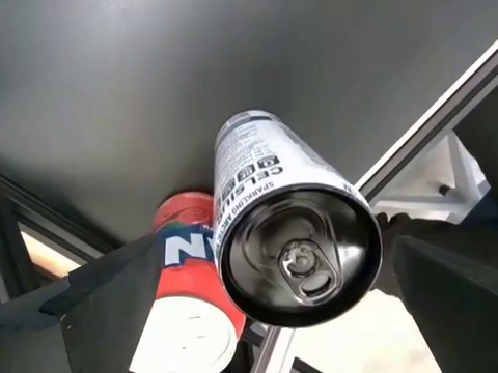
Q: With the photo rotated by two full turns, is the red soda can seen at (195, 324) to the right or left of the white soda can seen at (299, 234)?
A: left
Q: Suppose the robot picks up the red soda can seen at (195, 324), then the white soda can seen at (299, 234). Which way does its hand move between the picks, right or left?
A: right
